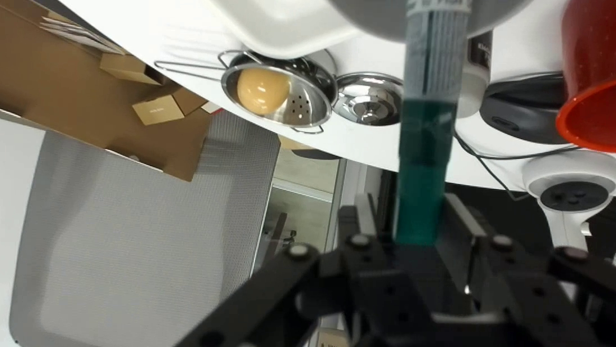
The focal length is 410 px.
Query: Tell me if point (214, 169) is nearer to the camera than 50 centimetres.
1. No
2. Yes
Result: 1
